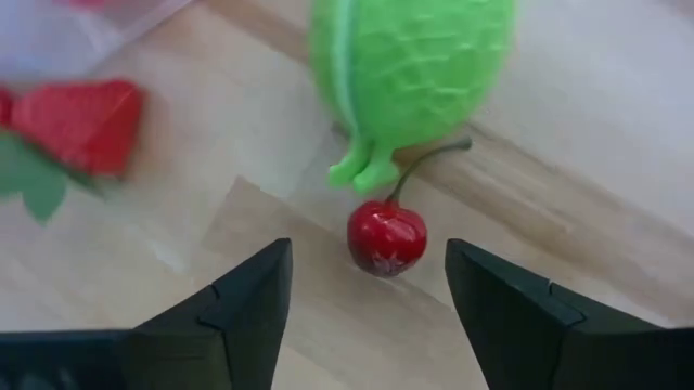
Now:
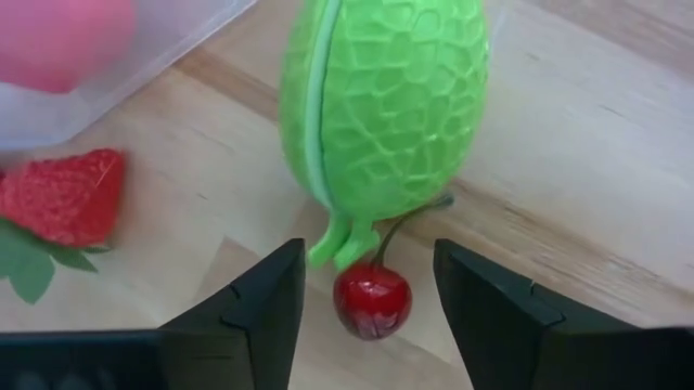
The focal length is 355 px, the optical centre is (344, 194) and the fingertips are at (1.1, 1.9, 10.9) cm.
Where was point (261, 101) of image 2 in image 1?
[287, 40]
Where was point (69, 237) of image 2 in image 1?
[83, 159]
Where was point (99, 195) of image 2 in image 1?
[114, 122]
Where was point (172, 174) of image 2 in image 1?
[190, 111]
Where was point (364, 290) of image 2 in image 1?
[379, 223]
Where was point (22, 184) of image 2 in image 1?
[37, 105]
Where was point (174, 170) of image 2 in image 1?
[191, 108]
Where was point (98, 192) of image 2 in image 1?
[113, 118]
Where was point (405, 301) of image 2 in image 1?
[419, 242]
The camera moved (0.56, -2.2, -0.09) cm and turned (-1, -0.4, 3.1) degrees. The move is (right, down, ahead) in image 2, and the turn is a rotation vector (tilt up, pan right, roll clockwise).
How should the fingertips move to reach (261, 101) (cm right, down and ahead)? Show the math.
Same point in image 1: (287, 40)
Lens distortion: small
Corrected for the turn = (287, 40) rotated by (1, 0.4, -3.1) degrees = (281, 36)
Disparity in y = 36 − 101 = -65 px
Pixels from centre = 36 − 194 = -158 px
Depth = (focal length × move down − pixels from centre × move ahead) / disparity = (355 × (-2.2) − (-158) × (-0.09)) / (-65) = (-781 − 14.22) / (-65) = -795.22 / (-65) = 12.2 cm
Right of the camera = (x − centre x) × depth / focal length = (261 − 344) × 12.2 / 355 = -2.9 cm
Down from the camera = (y − centre y) × depth / focal length = (101 − 194) × 12.2 / 355 = -3.2 cm
Offset = (right, down, depth) − fingertips = (-2.9, -3.2, 12.2) − (1.1, 1.9, 10.9) = (-4.0, -5.1, 1.3) cm
Between the fingers? no
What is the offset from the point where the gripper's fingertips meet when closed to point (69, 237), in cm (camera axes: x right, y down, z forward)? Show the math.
Same point in image 1: (83, 159)
Lens distortion: small
Corrected for the turn = (83, 159) rotated by (1, 0.4, -3.1) degrees = (85, 167)
Disparity in y = 167 − 237 = -70 px
Pixels from centre = 167 − 194 = -27 px
Depth = (focal length × move down − pixels from centre × move ahead) / disparity = (355 × (-2.2) − (-27) × (-0.09)) / (-70) = (-781 − 2.43) / (-70) = -783.43 / (-70) = 11.2 cm
Right of the camera = (x − centre x) × depth / focal length = (69 − 344) × 11.2 / 355 = -8.7 cm
Down from the camera = (y − centre y) × depth / focal length = (237 − 194) × 11.2 / 355 = 1.4 cm
Offset = (right, down, depth) − fingertips = (-8.7, 1.4, 11.2) − (1.1, 1.9, 10.9) = (-9.8, -0.5, 0.3) cm
Between the fingers? no
